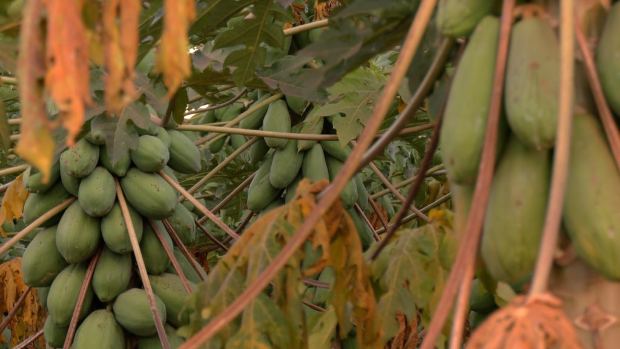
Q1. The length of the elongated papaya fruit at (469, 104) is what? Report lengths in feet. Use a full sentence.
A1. Based on the photo, the length of the elongated papaya fruit at (469, 104) is estimated at 0.9 feet.

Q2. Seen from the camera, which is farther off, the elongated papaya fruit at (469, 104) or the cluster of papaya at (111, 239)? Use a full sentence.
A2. Between the elongated papaya fruit at (469, 104) and the cluster of papaya at (111, 239), the object deeper in the scene is the cluster of papaya.

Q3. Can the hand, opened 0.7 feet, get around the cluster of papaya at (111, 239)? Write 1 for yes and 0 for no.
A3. 0

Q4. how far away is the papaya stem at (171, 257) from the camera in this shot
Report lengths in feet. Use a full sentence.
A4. The papaya stem at (171, 257) lies at roughly 11.2 feet from the camera.

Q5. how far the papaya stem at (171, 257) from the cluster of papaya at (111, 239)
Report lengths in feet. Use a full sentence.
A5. The straight-line distance between the papaya stem at (171, 257) and the cluster of papaya at (111, 239) is 0.6 feet.

